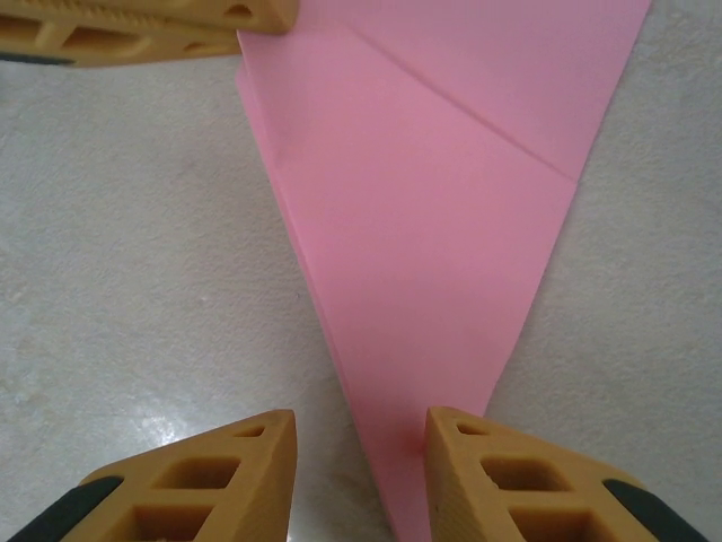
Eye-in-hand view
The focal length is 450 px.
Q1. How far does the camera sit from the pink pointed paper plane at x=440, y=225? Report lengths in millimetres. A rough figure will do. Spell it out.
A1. one hundred fourteen millimetres

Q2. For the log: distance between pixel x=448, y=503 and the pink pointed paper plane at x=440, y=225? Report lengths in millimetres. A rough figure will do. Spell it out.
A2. sixty-five millimetres

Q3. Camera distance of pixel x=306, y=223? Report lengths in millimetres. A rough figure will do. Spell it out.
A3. one hundred nineteen millimetres

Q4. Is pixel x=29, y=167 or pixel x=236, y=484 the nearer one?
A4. pixel x=236, y=484

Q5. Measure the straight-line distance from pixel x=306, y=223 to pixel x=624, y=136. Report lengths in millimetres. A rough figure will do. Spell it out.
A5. eighty-three millimetres

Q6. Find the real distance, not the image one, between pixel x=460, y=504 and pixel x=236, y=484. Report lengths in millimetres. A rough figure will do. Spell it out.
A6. thirty-three millimetres

